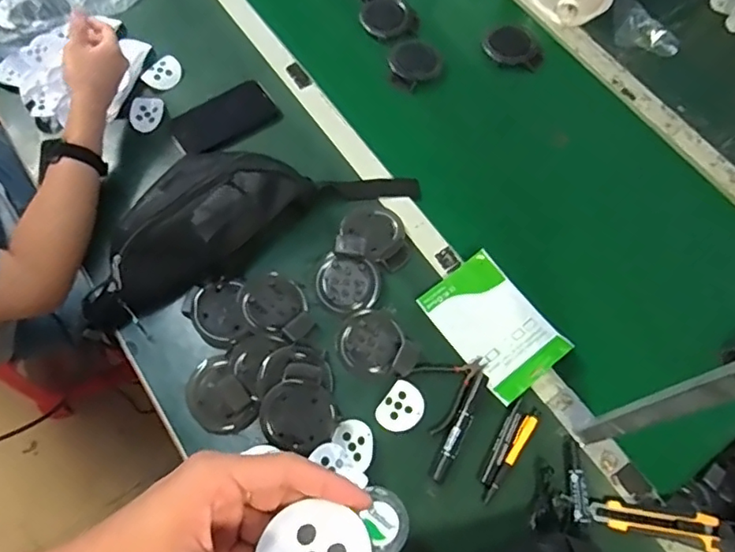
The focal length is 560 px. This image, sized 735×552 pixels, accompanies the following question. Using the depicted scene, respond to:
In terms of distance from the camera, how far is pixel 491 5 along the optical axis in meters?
1.112

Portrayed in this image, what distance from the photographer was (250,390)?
26.80 inches

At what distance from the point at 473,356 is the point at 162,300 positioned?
0.412m

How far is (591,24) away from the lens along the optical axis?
977 mm

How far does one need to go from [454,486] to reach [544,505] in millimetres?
105

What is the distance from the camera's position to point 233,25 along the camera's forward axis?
3.034ft

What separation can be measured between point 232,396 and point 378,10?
680 mm

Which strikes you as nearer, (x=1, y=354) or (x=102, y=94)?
(x=102, y=94)

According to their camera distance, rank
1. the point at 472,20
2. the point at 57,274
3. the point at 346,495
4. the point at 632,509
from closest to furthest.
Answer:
the point at 346,495 < the point at 632,509 < the point at 57,274 < the point at 472,20

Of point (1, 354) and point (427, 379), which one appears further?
point (1, 354)

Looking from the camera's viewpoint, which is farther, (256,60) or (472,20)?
(472,20)

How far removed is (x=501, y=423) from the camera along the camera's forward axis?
692mm

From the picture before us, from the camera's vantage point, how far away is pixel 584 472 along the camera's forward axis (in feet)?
2.190

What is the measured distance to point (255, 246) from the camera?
2.522ft

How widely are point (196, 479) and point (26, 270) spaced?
55.3 centimetres

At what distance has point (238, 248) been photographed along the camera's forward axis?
75.2 cm

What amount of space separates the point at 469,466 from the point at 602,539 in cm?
16.4

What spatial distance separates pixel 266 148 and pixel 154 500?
654 mm

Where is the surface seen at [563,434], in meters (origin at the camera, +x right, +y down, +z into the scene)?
(0.239, 0.193, 0.687)

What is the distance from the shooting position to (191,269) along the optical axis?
732 millimetres

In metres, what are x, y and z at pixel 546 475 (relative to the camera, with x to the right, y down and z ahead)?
(0.210, 0.234, 0.662)

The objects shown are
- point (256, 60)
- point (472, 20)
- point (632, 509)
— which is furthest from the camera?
point (472, 20)

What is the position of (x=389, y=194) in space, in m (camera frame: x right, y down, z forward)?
(0.033, -0.119, 0.823)
